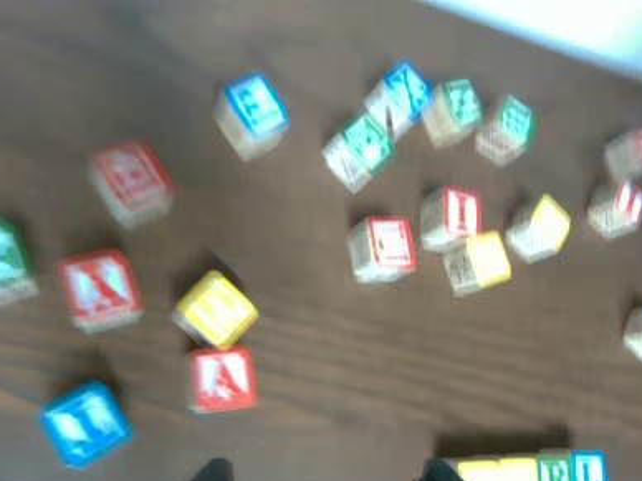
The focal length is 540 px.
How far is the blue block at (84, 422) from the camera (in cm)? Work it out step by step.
Physical size ≈ 3.3 cm
Edges: (68, 395), (104, 454)
Size in pixels = √((104 − 68)² + (454 − 395)²) = 69 px
Distance = focal length × physical size ÷ size in pixels = 540 × 3.3 ÷ 69 = 25.8 cm
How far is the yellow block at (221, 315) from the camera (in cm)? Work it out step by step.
Physical size ≈ 3.6 cm
Edges: (193, 287), (241, 335)
Size in pixels = √((241 − 193)² + (335 − 287)²) = 68 px
Distance = focal length × physical size ÷ size in pixels = 540 × 3.6 ÷ 68 = 28.6 cm
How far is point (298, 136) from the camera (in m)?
0.366
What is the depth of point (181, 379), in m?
0.303
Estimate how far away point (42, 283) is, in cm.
28.6
